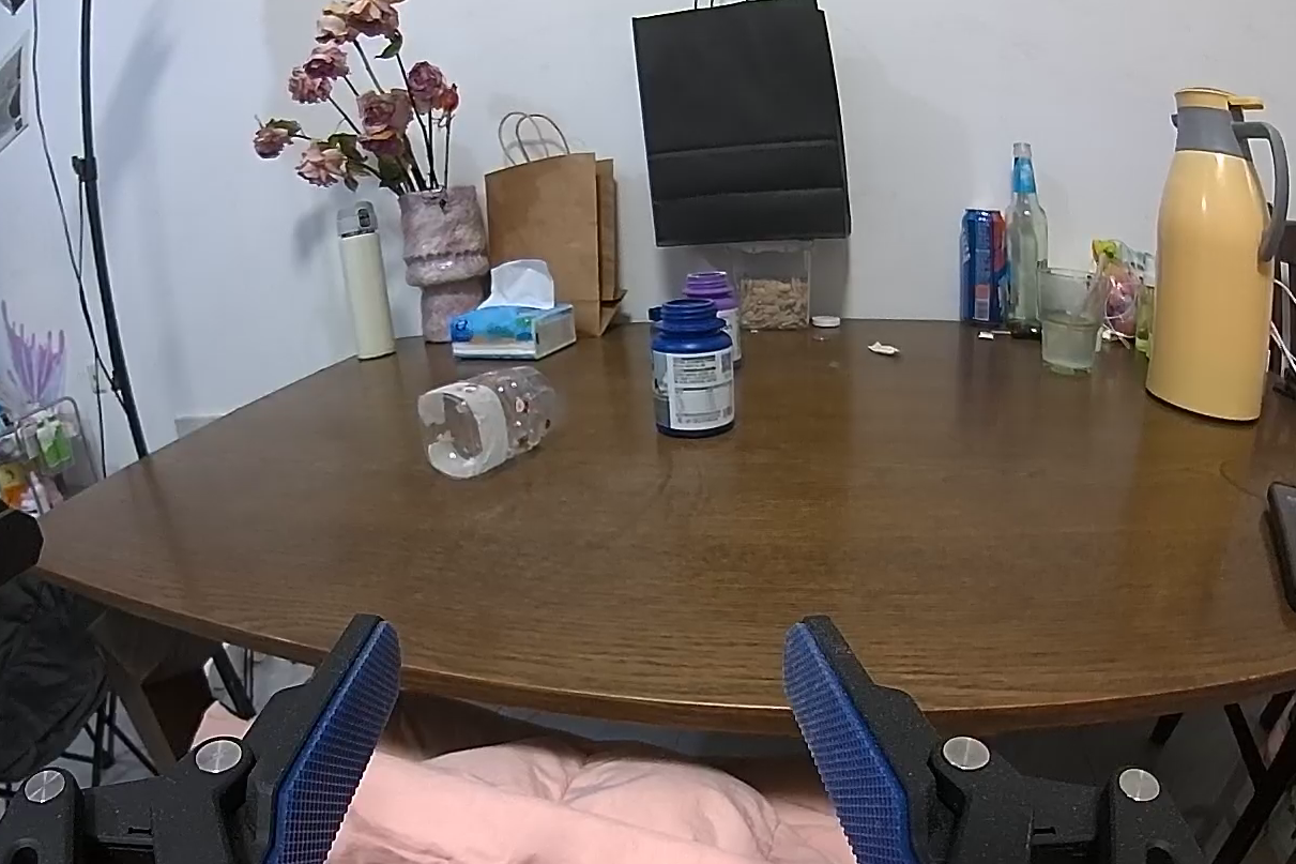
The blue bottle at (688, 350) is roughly 6.0cm across.
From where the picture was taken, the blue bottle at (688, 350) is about 47.1cm away.
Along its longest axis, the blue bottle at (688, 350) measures 10.3cm.
